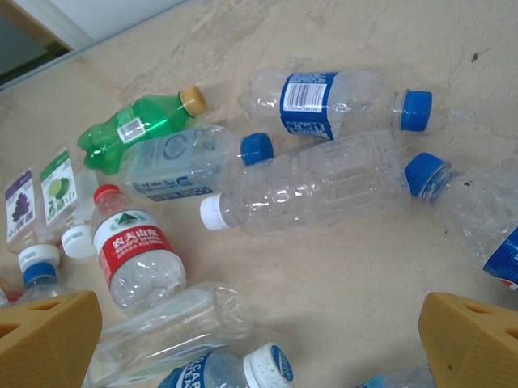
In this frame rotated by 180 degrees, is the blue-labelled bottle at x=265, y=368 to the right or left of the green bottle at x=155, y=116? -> left
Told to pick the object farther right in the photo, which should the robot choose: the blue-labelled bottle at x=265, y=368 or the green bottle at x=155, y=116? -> the blue-labelled bottle
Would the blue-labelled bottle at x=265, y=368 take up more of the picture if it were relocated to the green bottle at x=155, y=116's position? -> no
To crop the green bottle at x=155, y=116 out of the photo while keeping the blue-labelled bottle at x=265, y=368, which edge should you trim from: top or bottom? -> top
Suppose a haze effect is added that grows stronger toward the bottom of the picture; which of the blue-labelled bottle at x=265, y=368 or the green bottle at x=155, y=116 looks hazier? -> the blue-labelled bottle
